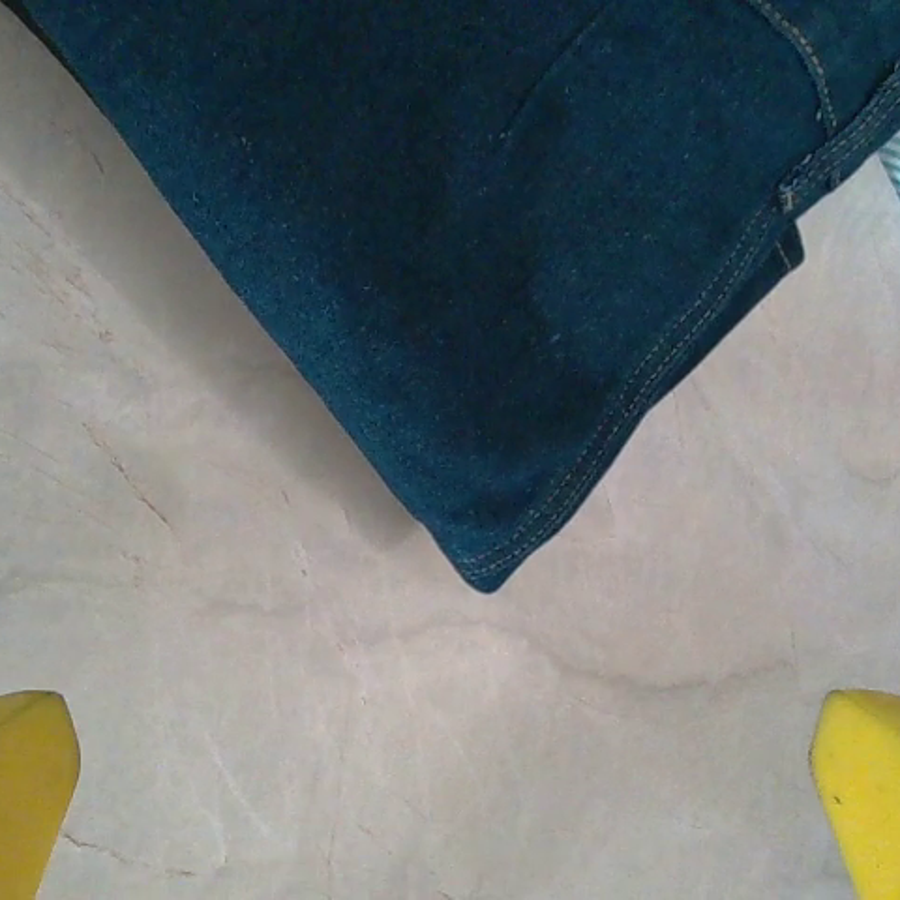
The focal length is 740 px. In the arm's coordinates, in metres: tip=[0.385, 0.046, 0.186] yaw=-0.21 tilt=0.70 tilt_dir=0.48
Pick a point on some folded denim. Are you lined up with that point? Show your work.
Folded denim: at (467, 244)
Spot straight below the gripper: (152, 552)
Gap right in the picture ≈ 0.065 m
Gap up in the picture ≈ 0.088 m
Picture right, in the arm's axes = (cos(yaw), sin(yaw)) = (cos(-0.21), sin(-0.21)) = (0.978, -0.208)
Picture up, in the arm's axes = (-sin(yaw), cos(yaw)) = (0.208, 0.978)
Move = gap right × picture right + gap up × picture up = 0.065 × (0.978, -0.208) + 0.088 × (0.208, 0.978) = (0.082, 0.073) m
Target = tip + move = (0.385, 0.046) + (0.082, 0.073) = (0.467, 0.119) m
Distance to move = √(0.082² + 0.073²) = 0.110 m
Lined up (within 0.02 m)? 0.110 ≥ 0.02, so no
